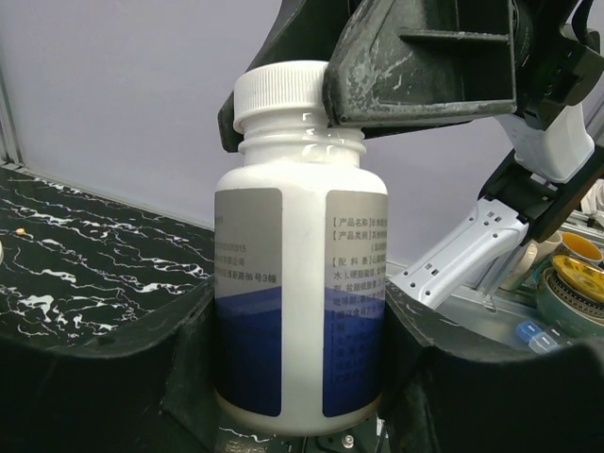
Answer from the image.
Calculate the distance from the surface at (522,226) to the surface at (394,350). Tell me briefly.
=> Estimated: 0.398 m.
Calculate the distance from the surface at (70,214) to the surface at (139,216). Tell me briefly.
=> Estimated: 0.113 m.
Calculate the distance from the surface at (86,141) to the surface at (274,128). Tell me briefly.
=> Estimated: 0.782 m.
Is the surface at (274,128) in front of the surface at (70,214), as seen from the camera? Reply YES or NO.
=> YES
